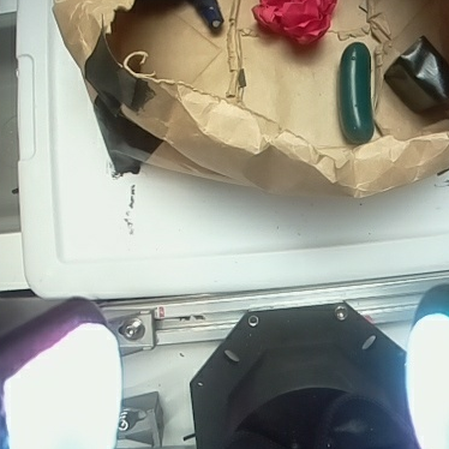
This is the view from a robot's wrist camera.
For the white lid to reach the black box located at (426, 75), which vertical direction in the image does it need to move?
up
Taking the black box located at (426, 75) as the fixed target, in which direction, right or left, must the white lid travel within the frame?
right
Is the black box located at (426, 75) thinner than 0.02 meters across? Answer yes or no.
No
